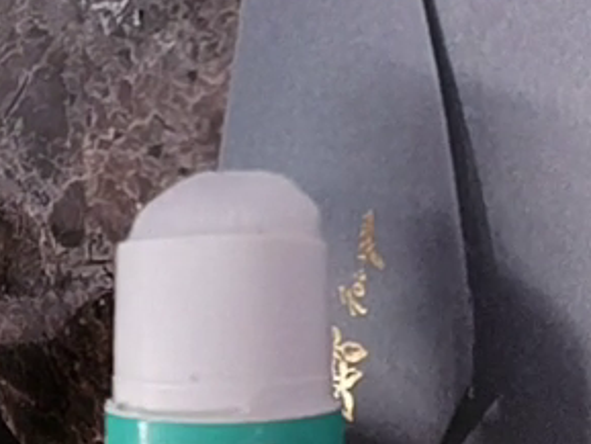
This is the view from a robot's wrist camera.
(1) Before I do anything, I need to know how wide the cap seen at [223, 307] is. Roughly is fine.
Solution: About 0.02 m
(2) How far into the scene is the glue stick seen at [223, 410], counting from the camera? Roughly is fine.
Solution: About 0.05 m
